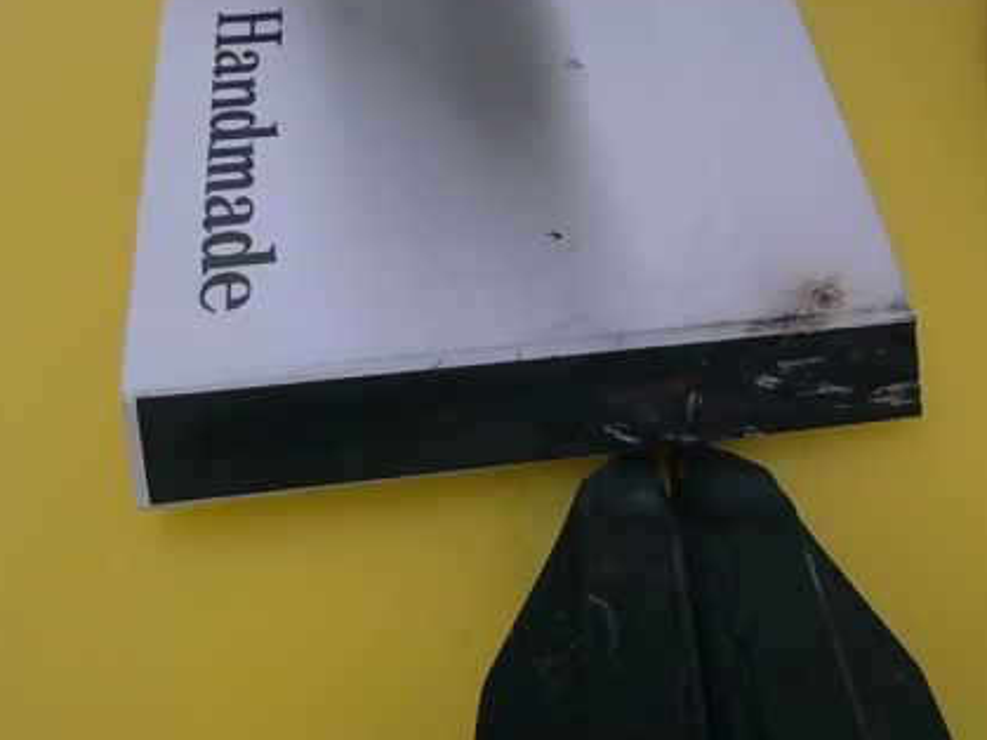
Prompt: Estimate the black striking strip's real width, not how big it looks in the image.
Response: 0.011 metres

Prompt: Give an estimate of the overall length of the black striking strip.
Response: 0.083 metres

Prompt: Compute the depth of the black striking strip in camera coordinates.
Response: 0.098 metres

